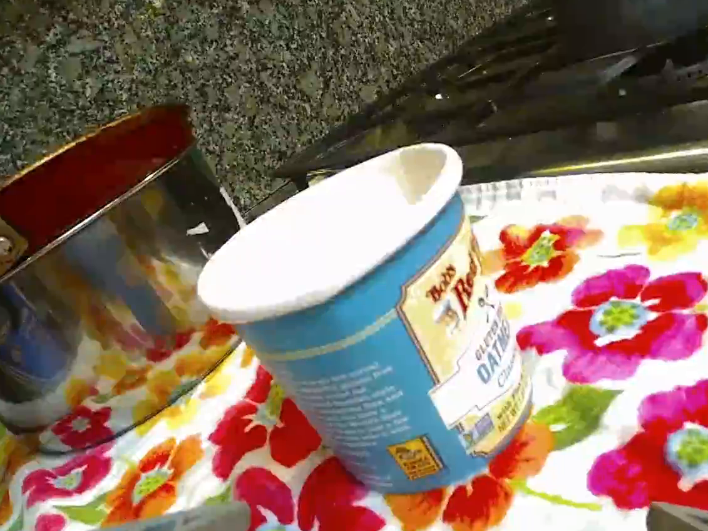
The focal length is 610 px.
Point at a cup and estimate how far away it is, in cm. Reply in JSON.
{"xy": [354, 287], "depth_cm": 14.4}
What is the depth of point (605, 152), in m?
0.335
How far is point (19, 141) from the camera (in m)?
0.475
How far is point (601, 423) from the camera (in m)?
0.182
